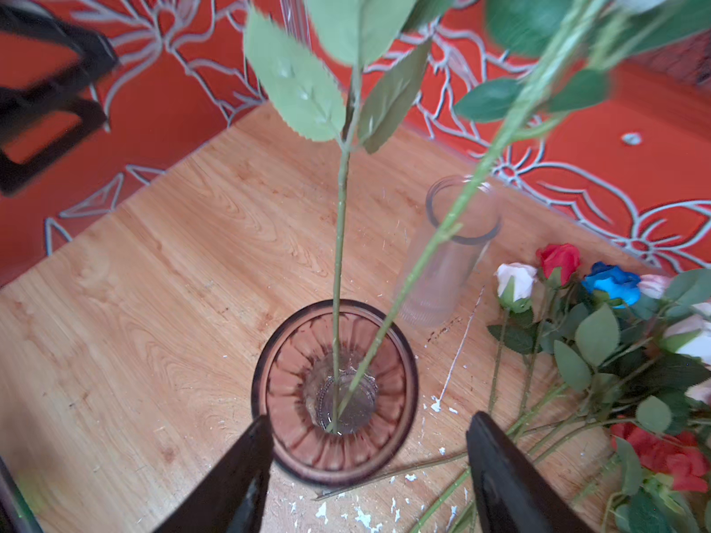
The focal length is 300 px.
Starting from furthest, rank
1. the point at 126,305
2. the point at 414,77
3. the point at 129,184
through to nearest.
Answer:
the point at 129,184 > the point at 126,305 > the point at 414,77

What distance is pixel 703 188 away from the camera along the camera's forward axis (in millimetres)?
355

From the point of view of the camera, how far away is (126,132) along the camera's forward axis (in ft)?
1.675

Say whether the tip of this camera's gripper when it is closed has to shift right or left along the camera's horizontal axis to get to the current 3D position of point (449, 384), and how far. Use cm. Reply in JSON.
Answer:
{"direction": "right", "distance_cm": 11.6}

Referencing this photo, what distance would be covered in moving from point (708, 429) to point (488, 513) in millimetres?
400

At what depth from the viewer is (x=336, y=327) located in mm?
195

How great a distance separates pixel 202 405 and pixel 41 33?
0.353 m

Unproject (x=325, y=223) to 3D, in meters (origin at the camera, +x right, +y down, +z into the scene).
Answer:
(-0.047, -0.066, 0.486)

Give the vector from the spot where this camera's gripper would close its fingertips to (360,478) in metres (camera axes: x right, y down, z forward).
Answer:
(-0.001, 0.057, 0.066)

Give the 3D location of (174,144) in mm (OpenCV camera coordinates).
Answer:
(-340, -218, 580)

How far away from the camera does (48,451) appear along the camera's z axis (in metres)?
0.363

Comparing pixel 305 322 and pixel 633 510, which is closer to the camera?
pixel 305 322

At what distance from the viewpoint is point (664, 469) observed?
0.287m

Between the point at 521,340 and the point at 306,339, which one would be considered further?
the point at 521,340

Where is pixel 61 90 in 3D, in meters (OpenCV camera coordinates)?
(-0.132, -0.075, 0.141)

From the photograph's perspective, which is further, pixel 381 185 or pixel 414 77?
pixel 381 185

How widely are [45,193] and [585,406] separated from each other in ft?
2.618

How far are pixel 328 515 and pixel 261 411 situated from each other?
8.76 inches

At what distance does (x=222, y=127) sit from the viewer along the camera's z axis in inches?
25.11

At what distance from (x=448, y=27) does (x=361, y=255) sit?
349mm

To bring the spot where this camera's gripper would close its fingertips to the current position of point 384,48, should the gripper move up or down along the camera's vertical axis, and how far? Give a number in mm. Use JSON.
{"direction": "up", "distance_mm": 120}

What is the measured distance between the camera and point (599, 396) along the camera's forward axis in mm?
340

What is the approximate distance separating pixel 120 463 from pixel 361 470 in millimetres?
344

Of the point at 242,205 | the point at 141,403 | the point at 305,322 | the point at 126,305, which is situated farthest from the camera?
the point at 242,205

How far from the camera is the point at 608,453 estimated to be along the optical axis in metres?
0.339

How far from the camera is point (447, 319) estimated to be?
40.7 centimetres

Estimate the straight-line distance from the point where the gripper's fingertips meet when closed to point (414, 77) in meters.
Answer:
0.131
